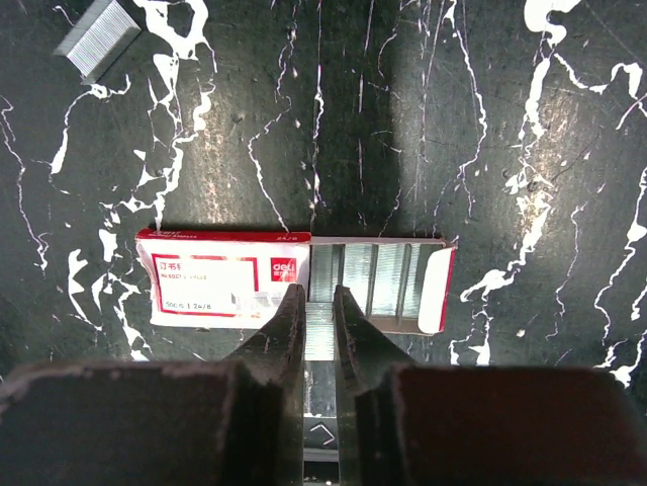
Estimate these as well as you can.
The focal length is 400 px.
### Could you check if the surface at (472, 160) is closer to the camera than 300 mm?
yes

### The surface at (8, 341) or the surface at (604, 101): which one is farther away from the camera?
surface at (8, 341)

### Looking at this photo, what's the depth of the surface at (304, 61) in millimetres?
137

